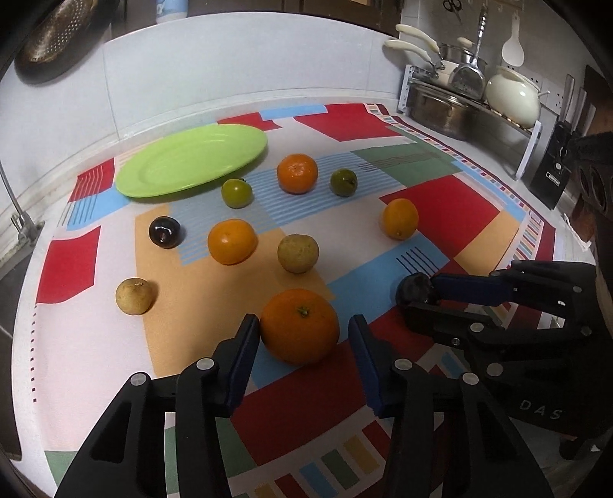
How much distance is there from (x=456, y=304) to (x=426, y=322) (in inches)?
2.39

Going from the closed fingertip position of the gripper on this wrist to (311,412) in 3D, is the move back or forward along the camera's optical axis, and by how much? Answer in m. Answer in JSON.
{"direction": "back", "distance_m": 0.026}

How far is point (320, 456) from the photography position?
3.45 inches

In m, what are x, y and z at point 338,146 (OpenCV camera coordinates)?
(0.052, -0.169, 0.320)

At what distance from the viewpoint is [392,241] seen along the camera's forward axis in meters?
0.19

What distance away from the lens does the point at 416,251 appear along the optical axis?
183 millimetres

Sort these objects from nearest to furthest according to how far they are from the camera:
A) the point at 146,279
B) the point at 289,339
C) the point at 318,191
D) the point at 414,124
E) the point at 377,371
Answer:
the point at 377,371 → the point at 289,339 → the point at 146,279 → the point at 318,191 → the point at 414,124

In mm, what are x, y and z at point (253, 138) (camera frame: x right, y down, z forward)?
(-70, -171, 293)

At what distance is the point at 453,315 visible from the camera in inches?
3.81

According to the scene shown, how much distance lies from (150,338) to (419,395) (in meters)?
0.15

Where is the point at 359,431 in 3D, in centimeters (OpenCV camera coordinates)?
(2.9, 9.0, 9.7)

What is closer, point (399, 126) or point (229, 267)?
point (229, 267)

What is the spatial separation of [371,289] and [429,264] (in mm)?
62

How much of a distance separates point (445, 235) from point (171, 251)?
0.826 ft

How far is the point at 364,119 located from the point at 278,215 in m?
0.40

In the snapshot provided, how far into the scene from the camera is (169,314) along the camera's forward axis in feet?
0.45

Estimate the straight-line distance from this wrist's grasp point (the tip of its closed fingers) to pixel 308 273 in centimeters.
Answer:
4.2

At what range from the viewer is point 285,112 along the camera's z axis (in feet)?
1.34

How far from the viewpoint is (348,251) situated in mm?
180

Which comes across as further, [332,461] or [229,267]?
[229,267]

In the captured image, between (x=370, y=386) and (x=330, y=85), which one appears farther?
(x=330, y=85)

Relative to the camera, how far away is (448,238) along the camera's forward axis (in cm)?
19.9

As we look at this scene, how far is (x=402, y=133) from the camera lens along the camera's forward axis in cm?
41.4

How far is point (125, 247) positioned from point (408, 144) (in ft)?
1.50

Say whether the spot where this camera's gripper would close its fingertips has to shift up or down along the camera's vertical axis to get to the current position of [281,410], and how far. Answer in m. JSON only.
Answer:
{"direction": "down", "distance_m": 0.044}

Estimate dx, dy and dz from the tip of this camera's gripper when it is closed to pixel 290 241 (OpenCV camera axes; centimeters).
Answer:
(-0.9, -4.7, 2.2)

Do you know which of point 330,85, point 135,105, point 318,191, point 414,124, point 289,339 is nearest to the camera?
point 289,339
